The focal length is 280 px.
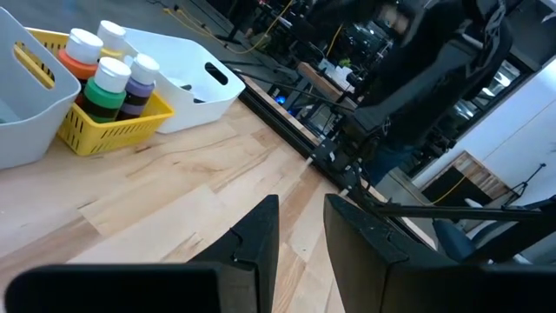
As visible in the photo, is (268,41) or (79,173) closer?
(79,173)

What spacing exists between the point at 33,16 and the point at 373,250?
2.730m

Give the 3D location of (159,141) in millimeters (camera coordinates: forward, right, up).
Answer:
(386, -166, 25)

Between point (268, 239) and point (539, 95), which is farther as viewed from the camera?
point (539, 95)

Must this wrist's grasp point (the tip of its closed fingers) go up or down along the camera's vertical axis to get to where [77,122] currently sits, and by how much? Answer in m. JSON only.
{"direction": "up", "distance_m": 0.054}

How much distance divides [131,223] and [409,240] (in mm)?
271

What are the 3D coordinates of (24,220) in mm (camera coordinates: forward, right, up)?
(217, -199, -48)

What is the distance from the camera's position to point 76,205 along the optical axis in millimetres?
251

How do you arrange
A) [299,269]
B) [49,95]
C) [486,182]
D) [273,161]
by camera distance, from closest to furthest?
[49,95], [299,269], [273,161], [486,182]

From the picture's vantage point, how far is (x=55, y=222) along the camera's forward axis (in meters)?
0.230

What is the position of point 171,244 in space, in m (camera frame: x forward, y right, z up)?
(0.282, -0.109, -0.086)

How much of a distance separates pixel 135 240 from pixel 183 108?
19.2cm

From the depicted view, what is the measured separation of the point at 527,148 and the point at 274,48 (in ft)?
12.653

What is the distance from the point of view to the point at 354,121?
60.4cm

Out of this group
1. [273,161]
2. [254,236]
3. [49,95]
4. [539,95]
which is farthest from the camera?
[539,95]

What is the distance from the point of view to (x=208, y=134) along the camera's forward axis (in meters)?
0.479

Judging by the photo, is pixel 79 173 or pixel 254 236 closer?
pixel 254 236

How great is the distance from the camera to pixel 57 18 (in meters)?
2.094

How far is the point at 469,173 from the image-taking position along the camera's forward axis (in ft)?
14.090

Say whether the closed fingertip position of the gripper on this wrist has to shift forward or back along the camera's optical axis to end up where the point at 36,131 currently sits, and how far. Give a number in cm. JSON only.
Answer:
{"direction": "forward", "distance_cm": 11.7}

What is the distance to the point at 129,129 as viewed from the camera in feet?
0.998

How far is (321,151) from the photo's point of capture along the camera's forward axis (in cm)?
67.9

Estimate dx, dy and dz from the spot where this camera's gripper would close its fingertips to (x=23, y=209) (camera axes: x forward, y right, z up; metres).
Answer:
(0.113, -0.215, -0.021)

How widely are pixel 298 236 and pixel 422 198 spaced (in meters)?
4.763

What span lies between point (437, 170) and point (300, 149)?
4.569 metres

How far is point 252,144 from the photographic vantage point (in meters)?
0.550

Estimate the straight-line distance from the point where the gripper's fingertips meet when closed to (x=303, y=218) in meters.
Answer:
0.368
